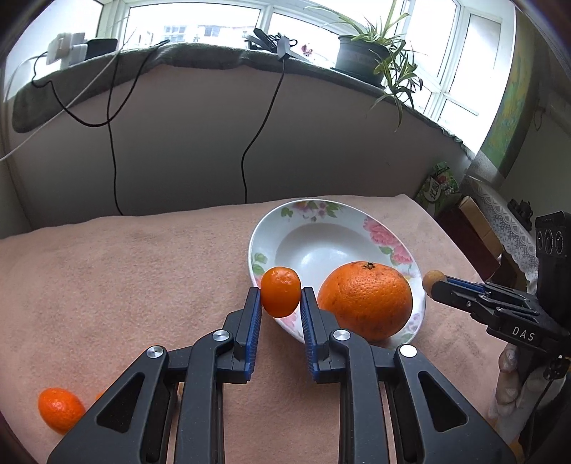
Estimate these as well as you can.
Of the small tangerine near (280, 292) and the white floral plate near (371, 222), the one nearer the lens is the small tangerine.
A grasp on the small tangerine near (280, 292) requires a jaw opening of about 2.2 centimetres.
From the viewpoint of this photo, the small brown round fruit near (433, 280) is 15.6 centimetres away.
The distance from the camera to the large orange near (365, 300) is 12.4 centimetres.
